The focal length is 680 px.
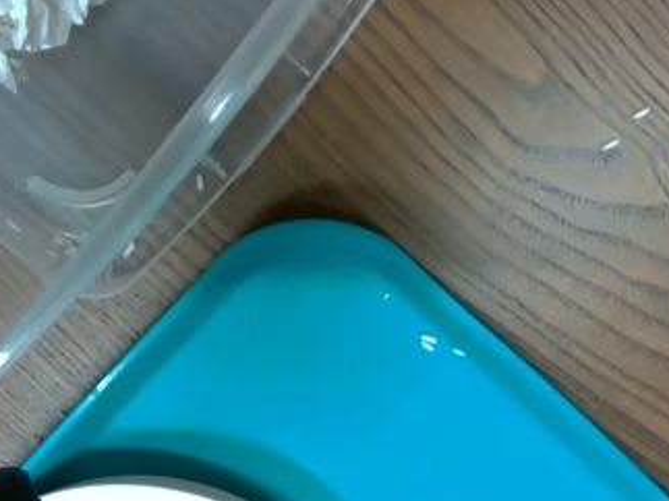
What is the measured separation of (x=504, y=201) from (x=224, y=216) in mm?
105

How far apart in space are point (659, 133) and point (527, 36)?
2.38 inches

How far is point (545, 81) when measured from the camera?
0.238 meters

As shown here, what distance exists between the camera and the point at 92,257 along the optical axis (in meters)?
0.156

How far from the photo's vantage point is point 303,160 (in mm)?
250

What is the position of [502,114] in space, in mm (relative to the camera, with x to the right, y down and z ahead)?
(61, -49, 242)

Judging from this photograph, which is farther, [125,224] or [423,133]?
[423,133]

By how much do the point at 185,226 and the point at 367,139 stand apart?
7.6 cm

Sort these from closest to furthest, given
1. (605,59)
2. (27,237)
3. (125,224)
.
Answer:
(125,224)
(605,59)
(27,237)

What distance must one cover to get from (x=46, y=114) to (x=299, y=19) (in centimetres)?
9.9

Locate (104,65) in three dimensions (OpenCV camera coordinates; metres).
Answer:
(-0.082, -0.066, 0.245)

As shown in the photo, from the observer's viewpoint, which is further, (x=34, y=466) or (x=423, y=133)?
(x=34, y=466)

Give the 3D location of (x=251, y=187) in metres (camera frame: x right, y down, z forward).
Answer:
(-0.031, -0.023, 0.254)

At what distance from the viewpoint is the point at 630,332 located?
25.8 cm

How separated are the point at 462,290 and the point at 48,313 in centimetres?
15.2

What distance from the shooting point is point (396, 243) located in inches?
10.05

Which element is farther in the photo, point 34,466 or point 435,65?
point 34,466

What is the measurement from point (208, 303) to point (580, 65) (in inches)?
6.39

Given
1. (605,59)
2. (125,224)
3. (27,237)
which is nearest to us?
(125,224)

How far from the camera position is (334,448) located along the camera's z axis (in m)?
0.274

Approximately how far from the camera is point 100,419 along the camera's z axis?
27.3 centimetres

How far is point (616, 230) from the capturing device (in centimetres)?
24.9

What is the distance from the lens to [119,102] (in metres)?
0.248
